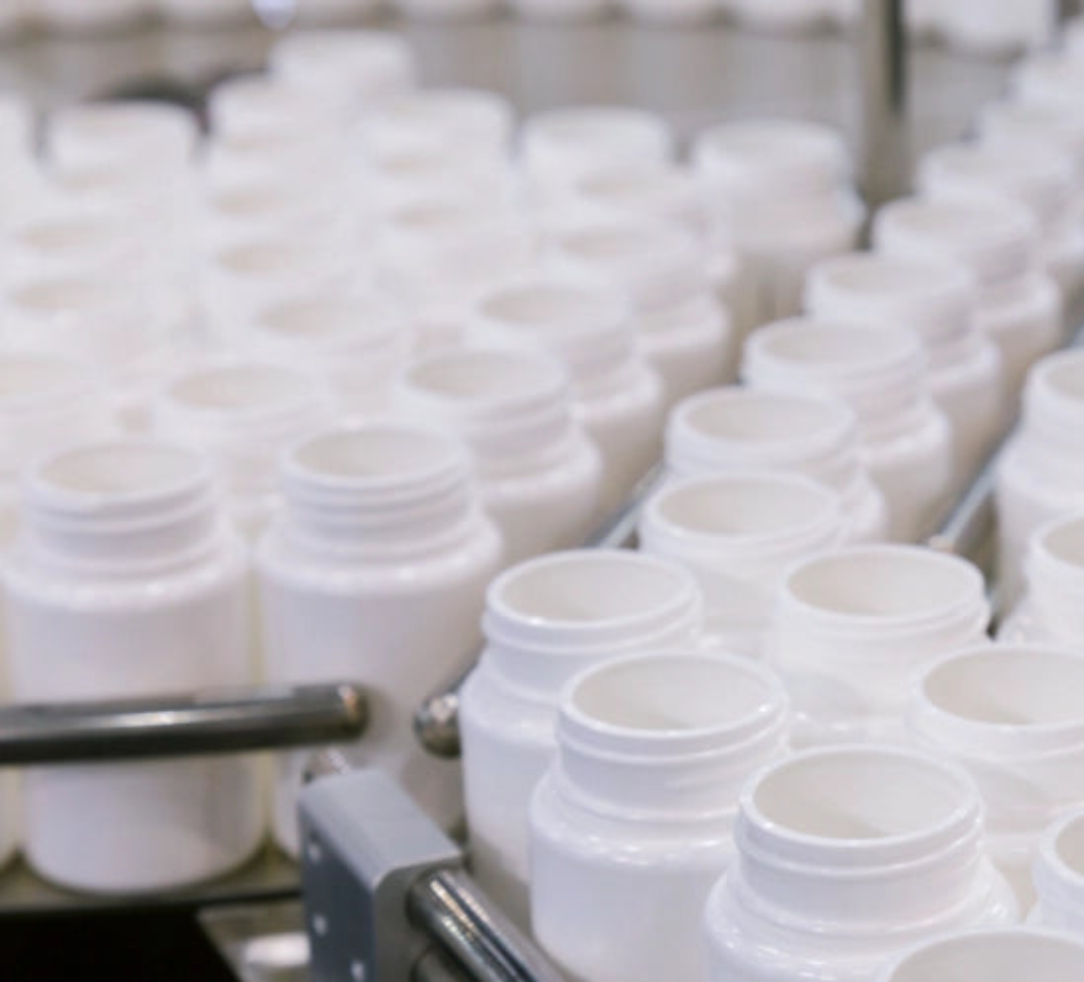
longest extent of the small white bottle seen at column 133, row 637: 10.2 centimeters.
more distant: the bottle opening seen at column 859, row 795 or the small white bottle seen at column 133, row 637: The small white bottle.
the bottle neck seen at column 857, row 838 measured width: 4.2 centimeters.
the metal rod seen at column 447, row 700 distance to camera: 67.9 centimeters.
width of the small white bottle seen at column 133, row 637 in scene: 5.3 centimeters.
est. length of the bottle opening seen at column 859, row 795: 3.9 centimeters.
